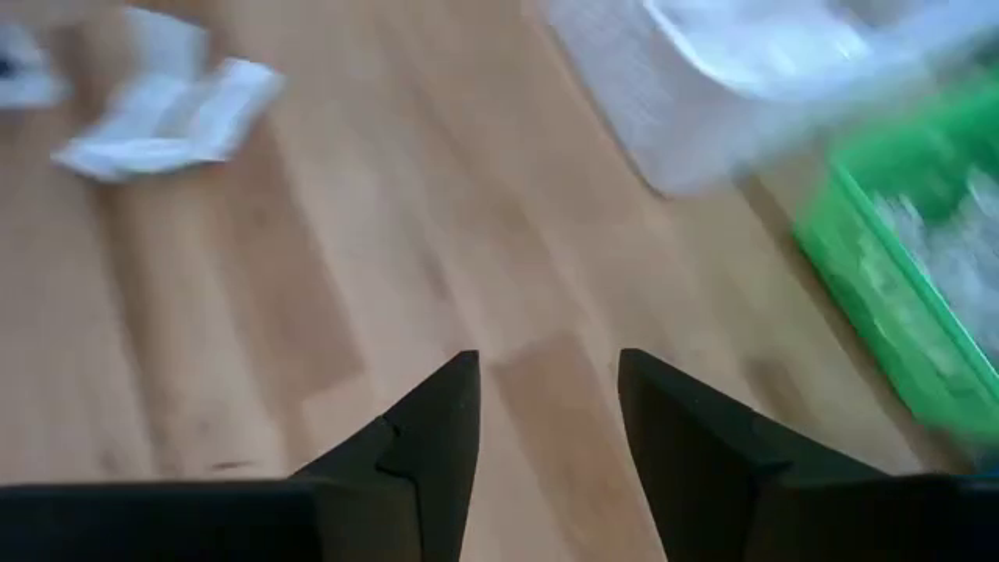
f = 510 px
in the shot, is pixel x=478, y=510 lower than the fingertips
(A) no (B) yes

(B)

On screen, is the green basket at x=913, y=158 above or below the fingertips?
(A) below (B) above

(B)

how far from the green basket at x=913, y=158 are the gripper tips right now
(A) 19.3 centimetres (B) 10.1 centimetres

(A)

